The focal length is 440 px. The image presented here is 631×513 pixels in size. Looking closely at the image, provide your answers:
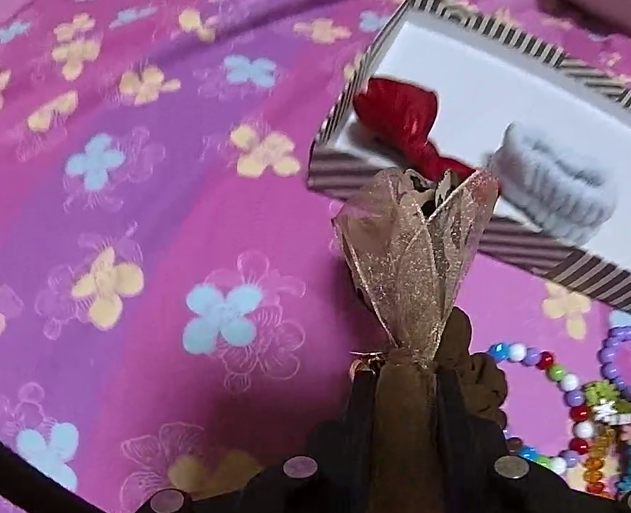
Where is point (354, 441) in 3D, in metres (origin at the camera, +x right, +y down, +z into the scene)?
(0.007, 0.040, 0.089)

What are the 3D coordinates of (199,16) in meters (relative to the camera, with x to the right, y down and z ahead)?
(-0.101, -0.187, 0.300)

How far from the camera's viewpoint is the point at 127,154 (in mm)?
242

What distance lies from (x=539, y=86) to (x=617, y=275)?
0.712 feet

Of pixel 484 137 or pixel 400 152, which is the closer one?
pixel 400 152

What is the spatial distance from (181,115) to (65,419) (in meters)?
0.19

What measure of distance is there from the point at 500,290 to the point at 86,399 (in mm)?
220

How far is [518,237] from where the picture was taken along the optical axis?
20.9cm

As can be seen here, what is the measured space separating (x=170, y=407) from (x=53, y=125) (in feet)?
0.65

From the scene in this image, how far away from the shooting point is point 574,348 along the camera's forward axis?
20.9cm

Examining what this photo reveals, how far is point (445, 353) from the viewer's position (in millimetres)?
135

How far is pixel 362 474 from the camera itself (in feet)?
0.26

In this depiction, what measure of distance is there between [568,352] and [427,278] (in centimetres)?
14.4

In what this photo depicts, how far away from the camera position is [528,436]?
0.18 m

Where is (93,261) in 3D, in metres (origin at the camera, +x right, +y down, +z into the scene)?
(-0.116, 0.002, 0.205)

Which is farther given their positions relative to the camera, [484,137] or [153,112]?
[484,137]

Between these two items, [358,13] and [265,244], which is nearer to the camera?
[265,244]

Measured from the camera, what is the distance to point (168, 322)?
0.20 meters

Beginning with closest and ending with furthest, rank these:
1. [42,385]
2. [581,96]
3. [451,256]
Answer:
[451,256], [42,385], [581,96]

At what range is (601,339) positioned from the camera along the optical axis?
21.4cm

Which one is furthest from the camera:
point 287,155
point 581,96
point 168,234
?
point 581,96

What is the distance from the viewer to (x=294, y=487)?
0.07 metres

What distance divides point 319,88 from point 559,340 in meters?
0.23
